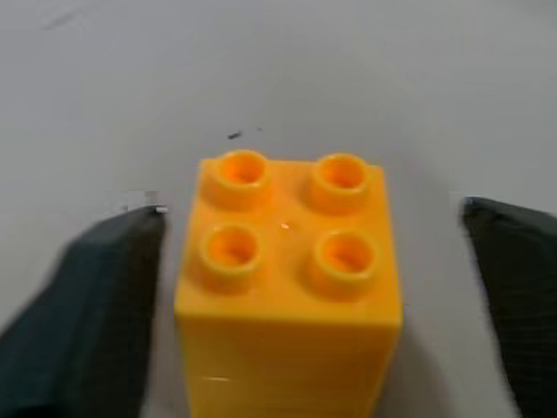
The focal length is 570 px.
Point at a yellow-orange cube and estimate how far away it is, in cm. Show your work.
Pixel: (289, 312)
Edges: (177, 289), (399, 296)
Size in pixels = sqrt((399 - 177)**2 + (296 - 289)**2) = 222 px
True size ~ 3.0 cm
Distance from the camera = focal length * true size / size in pixels = 570 * 3.0 / 222 = 7.7 cm
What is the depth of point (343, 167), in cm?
9.1
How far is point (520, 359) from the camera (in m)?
0.081
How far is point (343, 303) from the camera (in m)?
0.077
